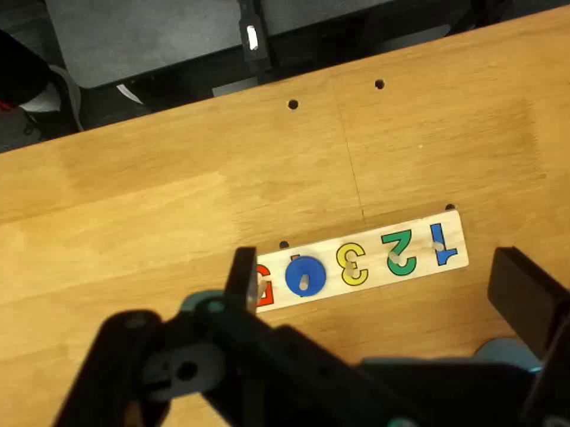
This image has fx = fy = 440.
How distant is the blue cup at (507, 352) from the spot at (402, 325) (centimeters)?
10.0 centimeters
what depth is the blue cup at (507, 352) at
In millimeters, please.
405 millimeters
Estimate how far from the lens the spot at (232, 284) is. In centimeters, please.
12.9 centimeters
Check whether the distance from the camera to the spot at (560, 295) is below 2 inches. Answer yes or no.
no
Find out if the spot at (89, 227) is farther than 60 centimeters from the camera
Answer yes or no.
no
